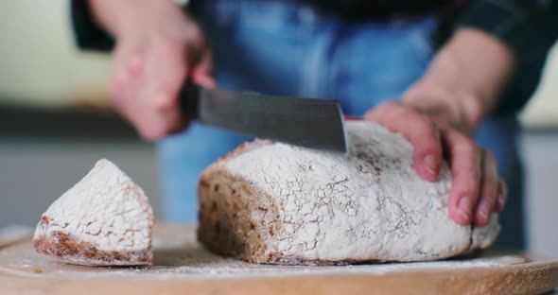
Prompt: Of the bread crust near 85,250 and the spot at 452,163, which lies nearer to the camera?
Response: The bread crust near 85,250

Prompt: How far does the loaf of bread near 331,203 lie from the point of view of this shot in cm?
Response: 64.5 centimetres

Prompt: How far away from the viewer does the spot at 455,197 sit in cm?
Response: 68.8 centimetres

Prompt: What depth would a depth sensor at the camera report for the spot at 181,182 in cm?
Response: 95.5 centimetres

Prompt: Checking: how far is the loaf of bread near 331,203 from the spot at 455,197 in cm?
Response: 10.3 centimetres

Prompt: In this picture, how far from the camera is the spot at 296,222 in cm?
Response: 63.7 centimetres

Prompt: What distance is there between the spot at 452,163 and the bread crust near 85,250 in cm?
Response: 28.1 centimetres

